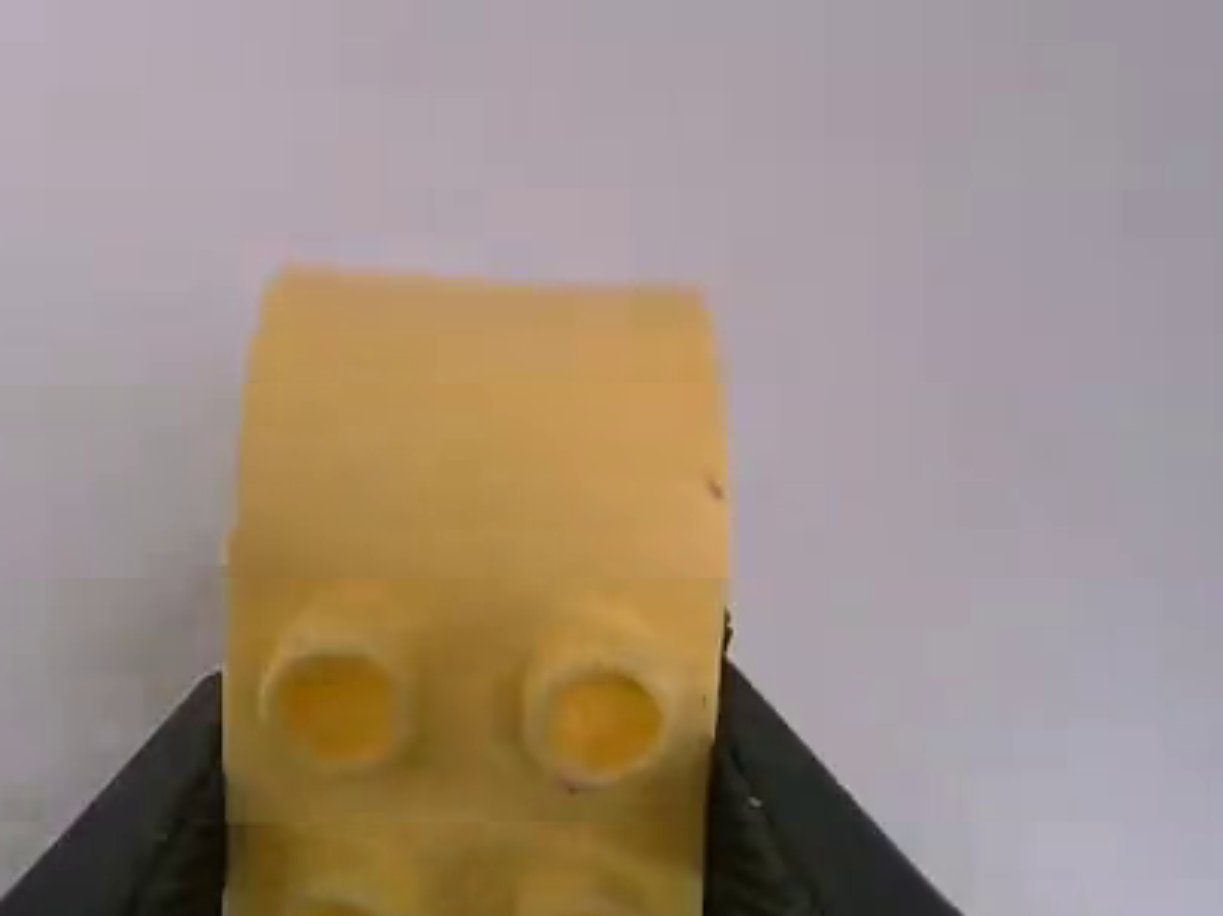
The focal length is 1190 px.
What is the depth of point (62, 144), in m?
0.220
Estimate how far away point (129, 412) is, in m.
0.216
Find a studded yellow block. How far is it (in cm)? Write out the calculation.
Location: (479, 546)
Opposite edges: (229, 641), (719, 656)
Apparent size = √((719 - 229)² + (656 - 641)²) = 490 px
Physical size ≈ 2.9 cm
Distance = focal length × physical size / apparent size = 1190 × 2.9 / 490 = 7.0 cm
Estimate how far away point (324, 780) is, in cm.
7.3
